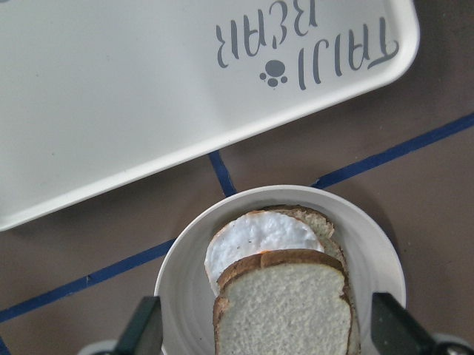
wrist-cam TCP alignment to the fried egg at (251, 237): 0.1 in left and 0.1 in up
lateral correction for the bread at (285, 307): right
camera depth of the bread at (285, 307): 9.7 in
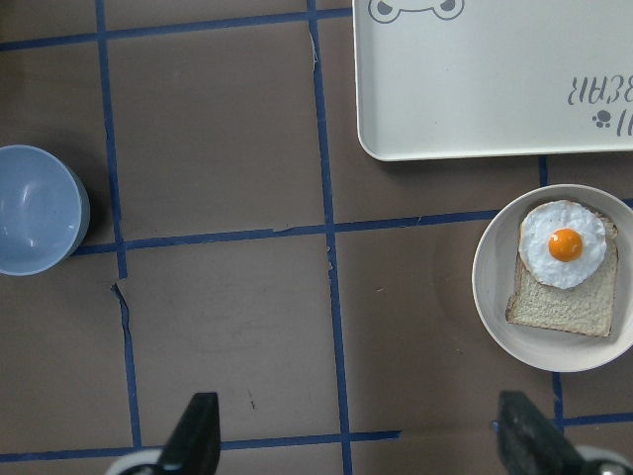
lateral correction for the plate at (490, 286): right
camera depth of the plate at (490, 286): 19.9 in
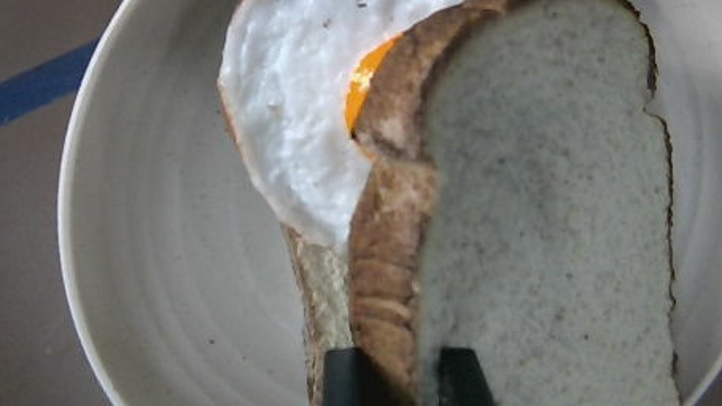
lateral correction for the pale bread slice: right
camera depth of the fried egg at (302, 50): 6.9 in
